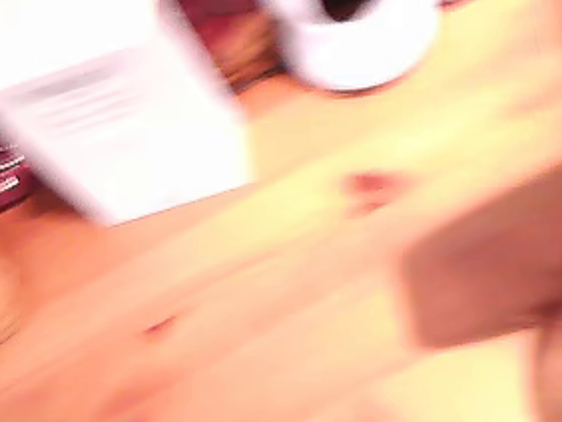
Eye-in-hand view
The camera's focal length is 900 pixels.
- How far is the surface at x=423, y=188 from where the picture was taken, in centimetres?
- 46.5 centimetres
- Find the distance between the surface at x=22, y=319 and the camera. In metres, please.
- 0.495 metres
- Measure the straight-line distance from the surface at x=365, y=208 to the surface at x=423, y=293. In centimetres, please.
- 5.8 centimetres
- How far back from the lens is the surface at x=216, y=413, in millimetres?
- 439 millimetres
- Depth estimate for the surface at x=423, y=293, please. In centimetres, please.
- 43.8 centimetres
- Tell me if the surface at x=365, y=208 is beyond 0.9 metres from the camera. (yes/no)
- no
